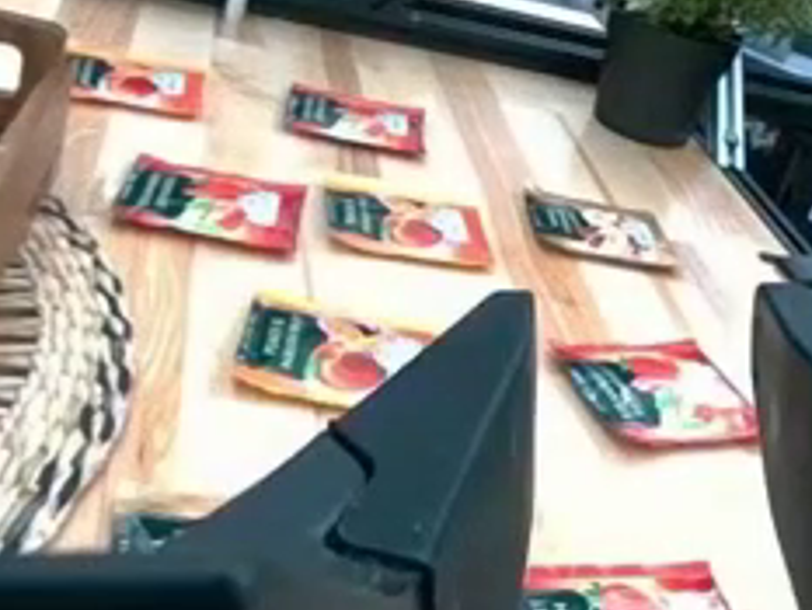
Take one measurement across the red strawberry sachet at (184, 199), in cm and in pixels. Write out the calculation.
Actual size ≈ 7.3 cm
Endpoints: (123, 187), (297, 221)
Size in pixels = sqrt((297 - 123)^2 + (221 - 187)^2) = 177 px
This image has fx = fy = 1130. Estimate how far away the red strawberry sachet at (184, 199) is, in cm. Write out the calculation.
Distance = focal length * actual size / size in pixels = 1130 * 7.3 / 177 = 46.6 cm
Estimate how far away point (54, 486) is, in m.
0.311
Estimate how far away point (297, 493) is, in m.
0.066
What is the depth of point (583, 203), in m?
0.599
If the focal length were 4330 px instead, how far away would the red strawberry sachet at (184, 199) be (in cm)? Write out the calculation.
Distance = focal length * actual size / size in pixels = 4330 * 7.3 / 177 = 178.6 cm
